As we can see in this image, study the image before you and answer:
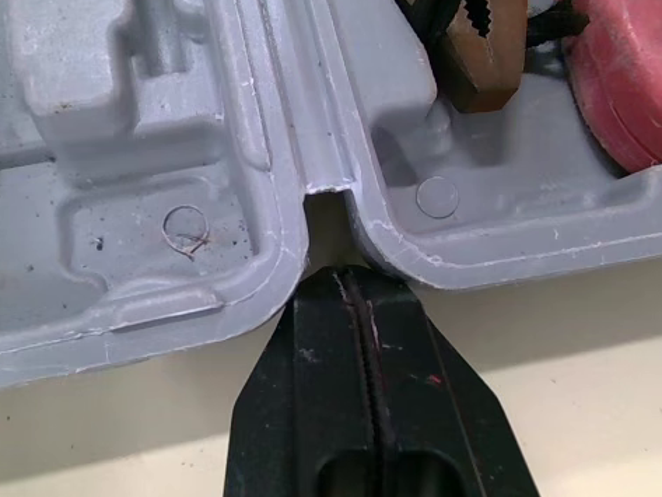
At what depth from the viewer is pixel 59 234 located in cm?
9.9

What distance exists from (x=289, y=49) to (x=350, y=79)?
0.036 feet

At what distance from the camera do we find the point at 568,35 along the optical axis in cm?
10.4

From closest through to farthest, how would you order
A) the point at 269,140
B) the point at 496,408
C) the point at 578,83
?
the point at 496,408, the point at 269,140, the point at 578,83

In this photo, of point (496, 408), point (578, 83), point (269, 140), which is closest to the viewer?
point (496, 408)

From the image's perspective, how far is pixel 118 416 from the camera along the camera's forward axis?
0.09 meters

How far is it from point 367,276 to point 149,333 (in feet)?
0.10

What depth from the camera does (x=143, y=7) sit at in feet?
0.32

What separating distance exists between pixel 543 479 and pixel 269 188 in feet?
0.23

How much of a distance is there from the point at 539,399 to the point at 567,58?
6.5 cm

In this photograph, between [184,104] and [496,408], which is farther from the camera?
[184,104]

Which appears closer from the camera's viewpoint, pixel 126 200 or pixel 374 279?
pixel 374 279

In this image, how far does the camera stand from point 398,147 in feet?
0.32

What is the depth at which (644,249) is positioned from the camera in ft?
0.31

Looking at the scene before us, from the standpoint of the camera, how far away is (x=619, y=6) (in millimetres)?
97

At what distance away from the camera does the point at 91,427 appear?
0.09m

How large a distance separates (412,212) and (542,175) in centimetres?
2.8

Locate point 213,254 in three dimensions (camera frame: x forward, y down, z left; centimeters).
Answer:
(9.4, 0.1, 2.0)

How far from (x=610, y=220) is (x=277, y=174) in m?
0.06

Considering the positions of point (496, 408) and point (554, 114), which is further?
point (554, 114)

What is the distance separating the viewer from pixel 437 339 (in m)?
0.07

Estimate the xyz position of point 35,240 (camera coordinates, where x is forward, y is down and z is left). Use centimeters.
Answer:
(9.8, -0.2, 5.5)

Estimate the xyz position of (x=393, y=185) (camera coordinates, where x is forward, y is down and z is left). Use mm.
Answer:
(98, -11, -11)
